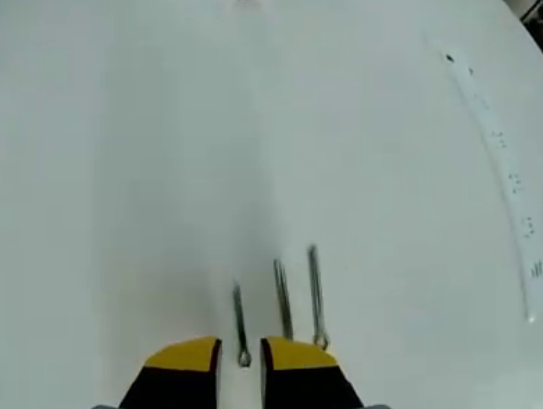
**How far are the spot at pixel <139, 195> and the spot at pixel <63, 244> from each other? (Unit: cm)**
4.7 cm

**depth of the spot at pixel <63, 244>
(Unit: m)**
0.118 m

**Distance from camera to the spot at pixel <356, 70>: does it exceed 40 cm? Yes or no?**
no

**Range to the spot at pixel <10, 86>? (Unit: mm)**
134 mm

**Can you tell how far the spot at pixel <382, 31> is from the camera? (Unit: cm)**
21.8 cm

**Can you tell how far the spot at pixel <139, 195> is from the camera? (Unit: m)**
0.134 m

